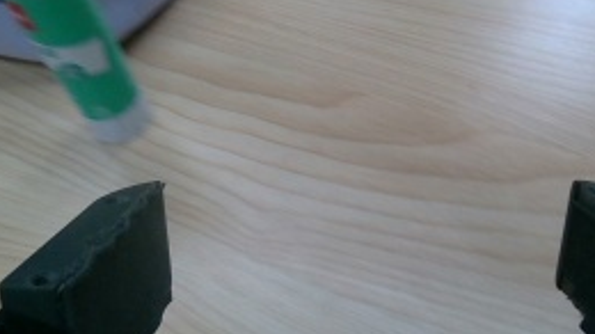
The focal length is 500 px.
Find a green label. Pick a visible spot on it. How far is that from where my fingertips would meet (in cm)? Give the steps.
Where the fingertips would meet: pixel (363, 211), depth ≈ 11.2 cm
Green label: pixel (56, 14), depth ≈ 15.5 cm
Ahead = object depth - fingertip depth = 15.5 - 11.2 = 4.3 cm
Right of the fingertips ≈ -9.3 cm
Down from the fingertips ≈ -5.9 cm
Straight-line distance = √(ahead² + right² + down²) = √(4.3² + (-9.3)² + (-5.9)²) = 11.8 cm
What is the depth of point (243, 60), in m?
0.227
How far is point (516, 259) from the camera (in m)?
0.166
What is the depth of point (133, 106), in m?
0.194
